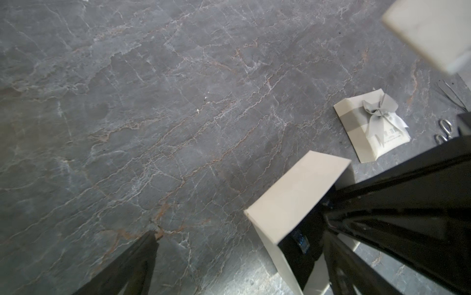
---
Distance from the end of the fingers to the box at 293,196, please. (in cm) approx 4.1 centimeters
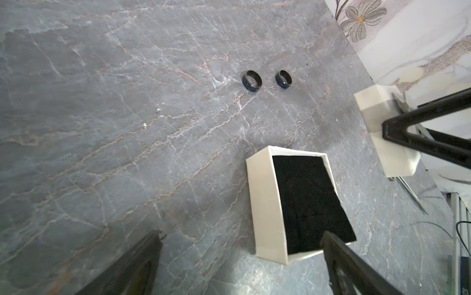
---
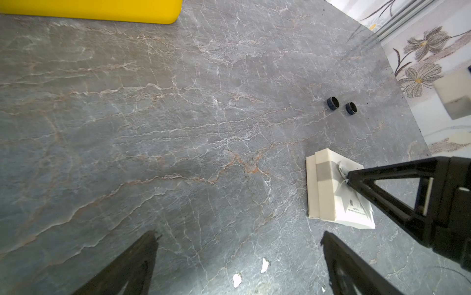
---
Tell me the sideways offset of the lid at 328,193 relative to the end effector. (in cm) Something like 9.6 centimeters right.
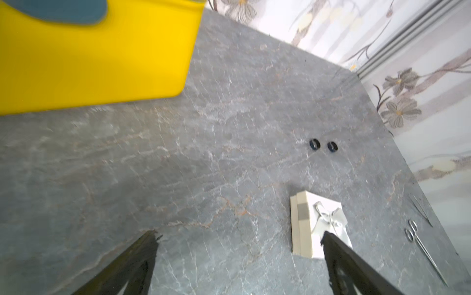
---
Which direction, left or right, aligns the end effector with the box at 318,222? It's right for the box at 318,222.
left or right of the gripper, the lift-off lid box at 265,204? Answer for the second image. Confirmed: right.
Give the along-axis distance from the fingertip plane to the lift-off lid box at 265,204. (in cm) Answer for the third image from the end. Roughly 2.6 centimeters ahead of the tips.
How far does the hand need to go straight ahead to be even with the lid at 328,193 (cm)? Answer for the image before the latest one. Close to 7.4 centimeters.
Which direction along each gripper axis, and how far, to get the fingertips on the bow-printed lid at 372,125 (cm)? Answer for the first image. Travel 15.3 centimeters right, 2.2 centimeters up and 11.6 centimeters forward.
